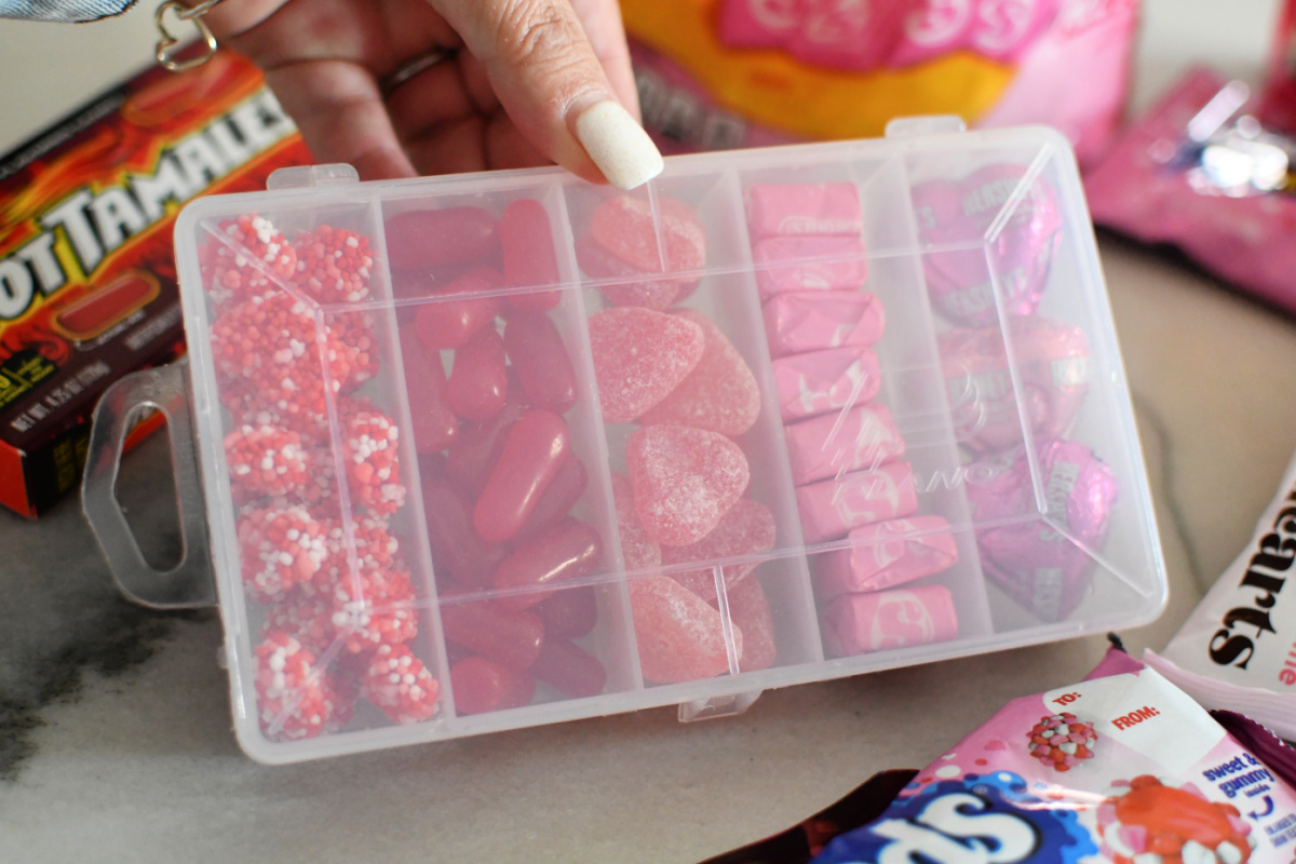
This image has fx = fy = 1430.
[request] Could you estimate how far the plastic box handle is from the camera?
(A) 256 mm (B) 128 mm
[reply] A
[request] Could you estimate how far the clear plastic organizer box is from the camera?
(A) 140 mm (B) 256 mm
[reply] B
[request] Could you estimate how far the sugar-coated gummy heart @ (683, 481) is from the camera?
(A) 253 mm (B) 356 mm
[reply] A
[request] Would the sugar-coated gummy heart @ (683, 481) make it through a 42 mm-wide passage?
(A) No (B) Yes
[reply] B
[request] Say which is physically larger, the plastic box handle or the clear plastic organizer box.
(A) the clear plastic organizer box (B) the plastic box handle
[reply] A
